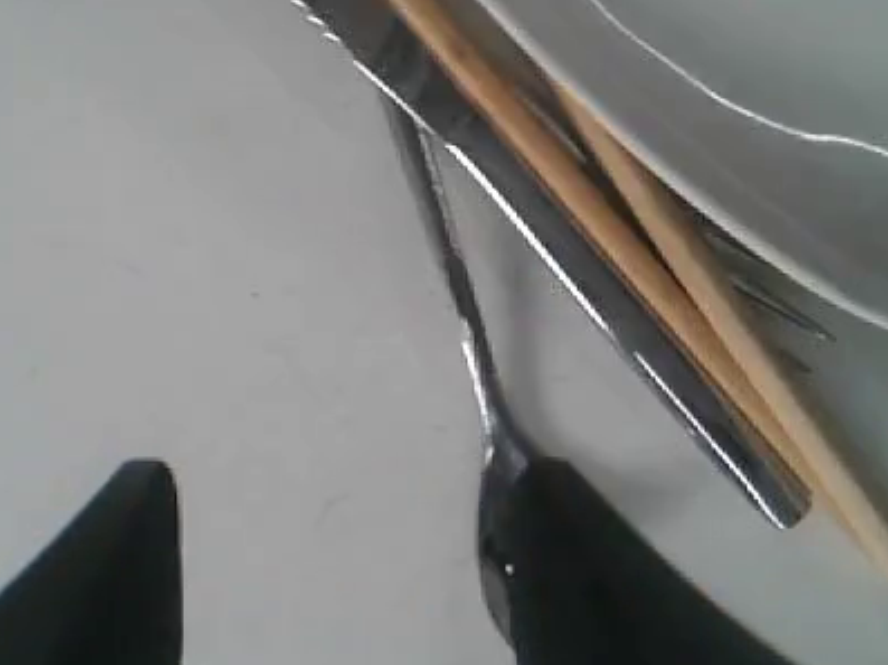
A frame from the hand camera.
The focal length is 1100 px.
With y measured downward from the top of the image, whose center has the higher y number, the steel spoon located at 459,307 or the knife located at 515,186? The steel spoon
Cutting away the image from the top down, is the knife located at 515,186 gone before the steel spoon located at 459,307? Yes
